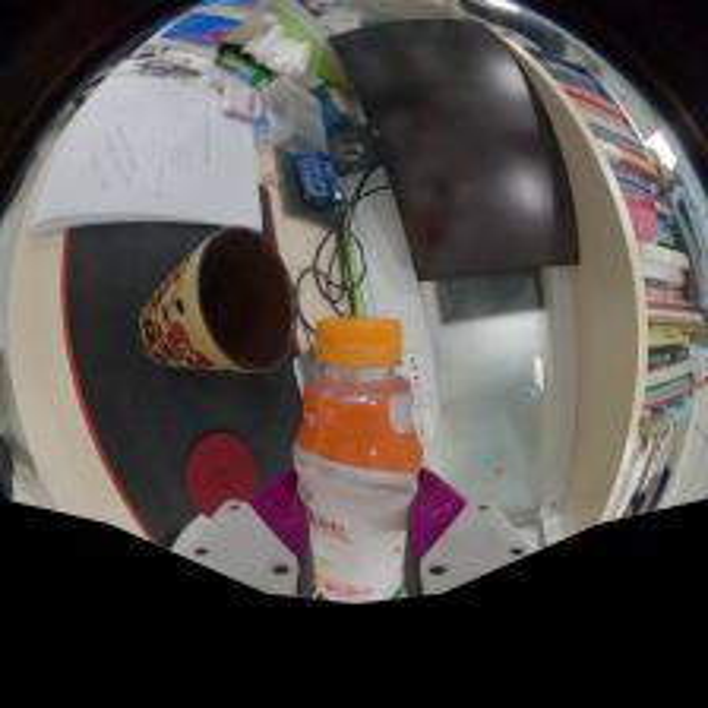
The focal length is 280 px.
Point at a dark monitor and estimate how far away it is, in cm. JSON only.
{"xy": [475, 165], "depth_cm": 33.3}
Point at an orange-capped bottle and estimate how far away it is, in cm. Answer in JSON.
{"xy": [358, 456], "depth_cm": 9.4}
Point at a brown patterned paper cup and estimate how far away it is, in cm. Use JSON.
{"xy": [229, 305], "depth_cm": 20.4}
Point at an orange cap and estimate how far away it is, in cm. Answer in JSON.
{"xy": [346, 333], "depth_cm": 9.8}
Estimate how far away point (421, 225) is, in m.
0.417
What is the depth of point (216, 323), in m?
0.212
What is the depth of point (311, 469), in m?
0.099
